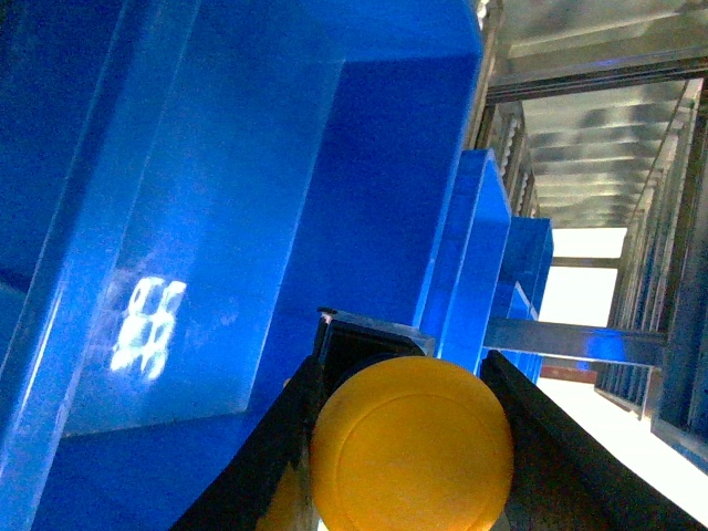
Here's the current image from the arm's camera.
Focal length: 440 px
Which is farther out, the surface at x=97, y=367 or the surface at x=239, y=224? The surface at x=239, y=224
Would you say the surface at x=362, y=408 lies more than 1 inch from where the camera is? Yes
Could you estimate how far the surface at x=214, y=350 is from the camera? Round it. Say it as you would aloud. Seventeen inches
